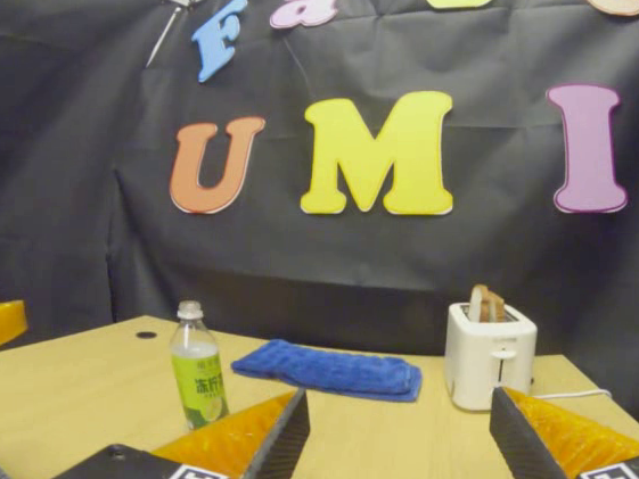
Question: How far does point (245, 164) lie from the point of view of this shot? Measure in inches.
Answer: 37.7 inches

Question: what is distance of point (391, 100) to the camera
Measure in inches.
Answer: 31.3 inches

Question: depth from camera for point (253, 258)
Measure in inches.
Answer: 35.9 inches

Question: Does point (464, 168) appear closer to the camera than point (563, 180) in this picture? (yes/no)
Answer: No

